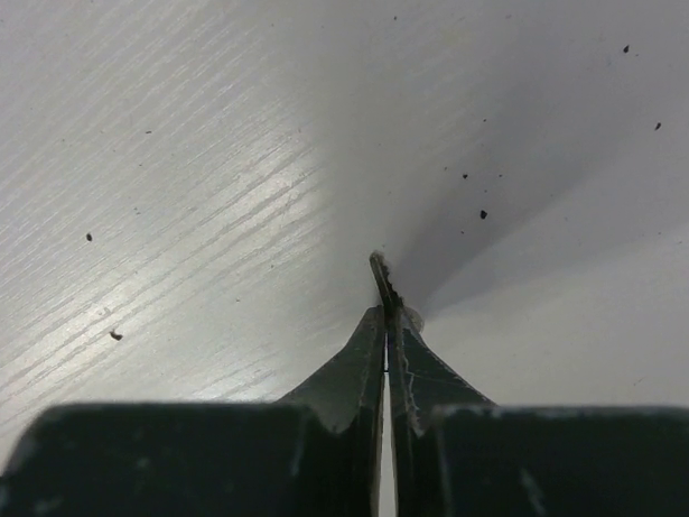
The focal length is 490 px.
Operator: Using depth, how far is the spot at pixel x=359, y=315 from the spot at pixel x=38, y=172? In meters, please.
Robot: 0.097 m
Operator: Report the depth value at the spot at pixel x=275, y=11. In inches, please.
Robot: Approximately 4.4 in.
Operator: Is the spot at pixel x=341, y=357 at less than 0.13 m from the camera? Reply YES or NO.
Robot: YES
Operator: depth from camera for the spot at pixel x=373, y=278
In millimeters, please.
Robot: Maybe 146 mm.
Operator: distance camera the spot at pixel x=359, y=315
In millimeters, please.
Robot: Depth: 154 mm.
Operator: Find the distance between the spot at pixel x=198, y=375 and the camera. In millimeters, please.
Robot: Approximately 170 mm.
